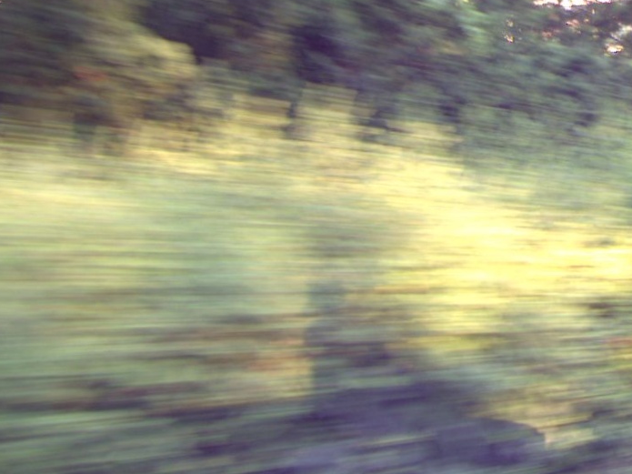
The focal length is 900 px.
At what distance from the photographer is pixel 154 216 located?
2.78 m

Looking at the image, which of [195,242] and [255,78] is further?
[255,78]

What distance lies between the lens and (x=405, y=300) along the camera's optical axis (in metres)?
2.52

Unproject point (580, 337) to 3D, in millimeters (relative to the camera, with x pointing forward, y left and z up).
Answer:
(2845, -859, -316)

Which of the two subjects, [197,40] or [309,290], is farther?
[197,40]

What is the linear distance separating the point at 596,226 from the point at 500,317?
113cm

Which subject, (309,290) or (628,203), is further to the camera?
(628,203)

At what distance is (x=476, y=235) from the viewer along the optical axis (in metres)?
3.06

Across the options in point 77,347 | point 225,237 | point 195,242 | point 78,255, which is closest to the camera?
point 77,347

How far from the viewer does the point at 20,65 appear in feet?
19.4

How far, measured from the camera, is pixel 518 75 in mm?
7165

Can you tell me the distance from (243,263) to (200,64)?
4026 mm

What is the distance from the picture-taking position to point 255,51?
5.94 meters

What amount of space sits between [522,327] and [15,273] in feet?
4.42

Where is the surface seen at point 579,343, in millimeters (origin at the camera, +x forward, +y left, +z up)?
(2944, -887, -347)

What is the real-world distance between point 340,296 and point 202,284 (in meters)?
0.44

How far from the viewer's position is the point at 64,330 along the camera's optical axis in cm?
211

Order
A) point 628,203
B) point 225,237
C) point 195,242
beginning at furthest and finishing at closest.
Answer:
point 628,203
point 225,237
point 195,242

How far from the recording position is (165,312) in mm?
2103

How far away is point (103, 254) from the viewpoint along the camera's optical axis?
225cm

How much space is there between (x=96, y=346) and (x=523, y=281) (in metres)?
1.32

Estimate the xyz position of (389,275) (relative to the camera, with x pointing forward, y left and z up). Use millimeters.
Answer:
(2517, -208, -102)

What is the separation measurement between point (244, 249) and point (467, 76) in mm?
4425
